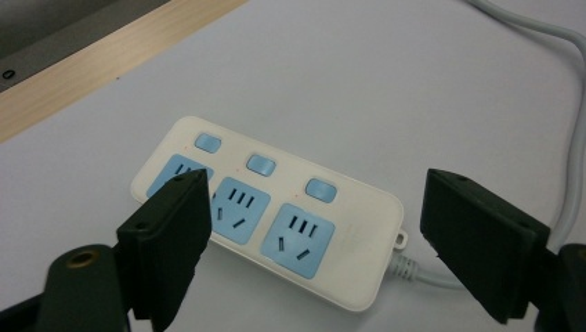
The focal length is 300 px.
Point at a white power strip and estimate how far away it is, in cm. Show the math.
Pixel: (301, 219)
Edges: (158, 146), (388, 261)
Size in pixels = √((388 − 158)² + (261 − 146)²) = 257 px
Real size ≈ 16.6 cm
Depth = focal length × real size ÷ size in pixels = 300 × 16.6 ÷ 257 = 19.4 cm
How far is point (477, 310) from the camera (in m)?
0.177
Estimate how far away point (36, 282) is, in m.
0.203
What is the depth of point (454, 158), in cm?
22.2
